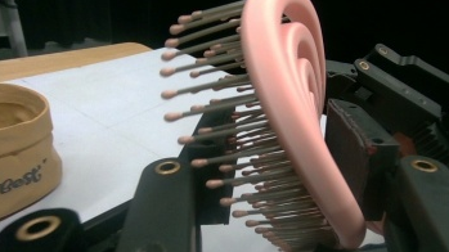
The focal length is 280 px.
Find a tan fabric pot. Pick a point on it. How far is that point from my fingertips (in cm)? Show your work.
Where the fingertips would meet: pixel (279, 129), depth ≈ 10.8 cm
Tan fabric pot: pixel (26, 157), depth ≈ 19.9 cm
Forward = object depth - fingertip depth = 19.9 - 10.8 = 9.1 cm
Right of the fingertips ≈ -17.8 cm
Down from the fingertips ≈ 1.6 cm
Distance = √(forward² + right² + down²) = √(9.1² + (-17.8)² + 1.6²) = 20.1 cm
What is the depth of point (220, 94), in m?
0.469
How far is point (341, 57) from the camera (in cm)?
105.6
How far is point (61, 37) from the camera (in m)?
1.925
